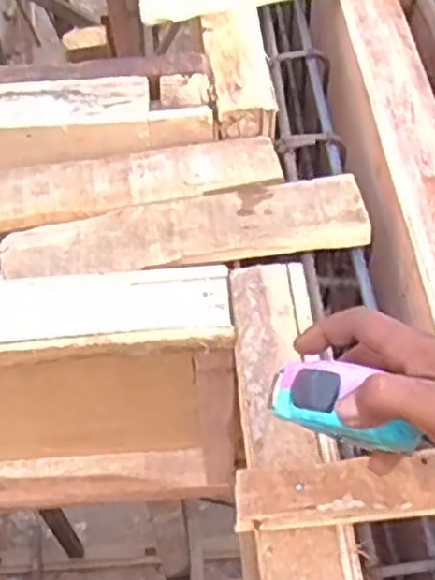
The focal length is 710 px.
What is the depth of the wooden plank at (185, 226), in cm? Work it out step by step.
Endpoints: (0, 249), (366, 210)
Actual span ≈ 35.3 cm
Span in pixels = √((366 − 0)² + (249 − 210)²) = 368 px
Distance from the camera = focal length × actual span / span in pixels = 710 × 35.3 / 368 = 68.1 cm
